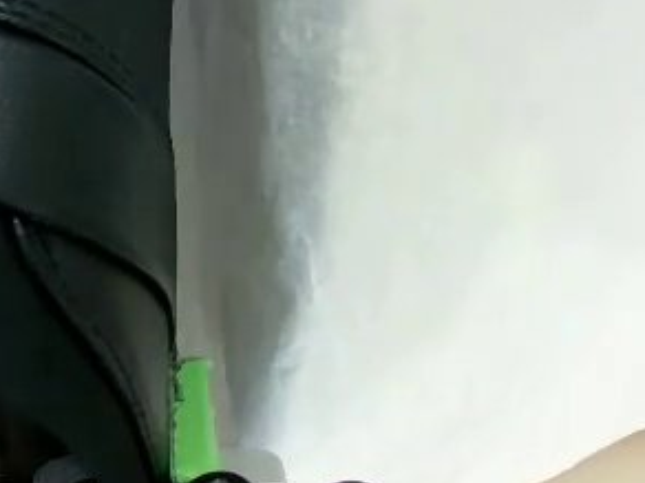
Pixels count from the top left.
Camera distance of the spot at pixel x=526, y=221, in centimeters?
~20.3 cm.
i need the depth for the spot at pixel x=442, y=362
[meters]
~0.205 m.
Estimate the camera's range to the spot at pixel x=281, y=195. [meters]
~0.154 m.
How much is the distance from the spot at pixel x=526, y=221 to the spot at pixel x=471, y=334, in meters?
~0.032 m.
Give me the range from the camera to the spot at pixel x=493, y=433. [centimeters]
~25.2 cm.
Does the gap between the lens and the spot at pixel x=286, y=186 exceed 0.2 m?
Nope.
